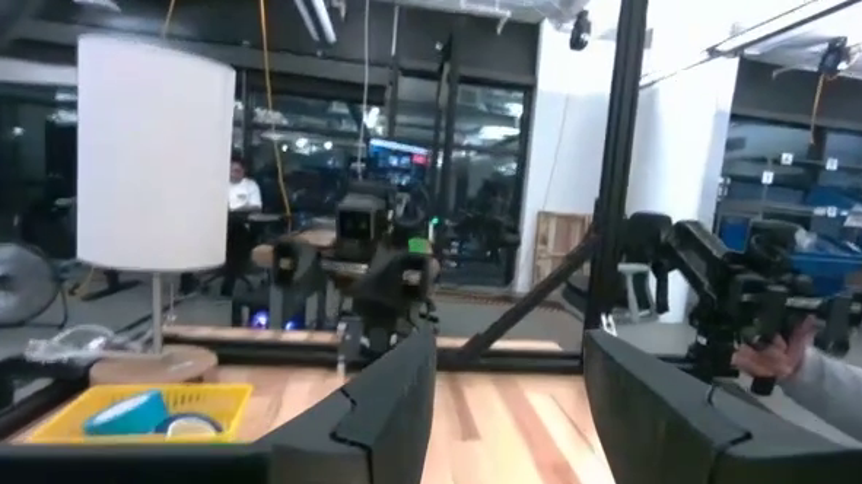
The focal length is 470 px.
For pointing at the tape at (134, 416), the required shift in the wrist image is down.
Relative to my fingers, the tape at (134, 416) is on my left.
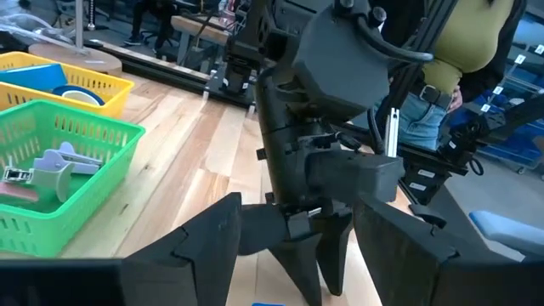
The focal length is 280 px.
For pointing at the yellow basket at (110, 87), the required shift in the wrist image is up.
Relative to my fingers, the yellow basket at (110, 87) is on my left.
